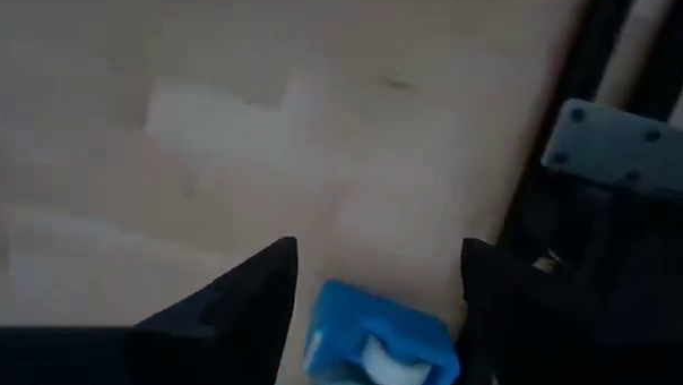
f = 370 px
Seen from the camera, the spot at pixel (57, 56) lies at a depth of 28 cm.
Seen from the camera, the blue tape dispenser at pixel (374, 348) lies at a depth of 27 cm.
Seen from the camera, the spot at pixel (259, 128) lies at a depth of 29 cm.
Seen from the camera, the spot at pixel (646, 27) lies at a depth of 24 cm.
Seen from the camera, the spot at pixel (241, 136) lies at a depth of 29 cm.
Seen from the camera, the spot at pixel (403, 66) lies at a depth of 27 cm.
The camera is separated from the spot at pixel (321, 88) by 28 cm.
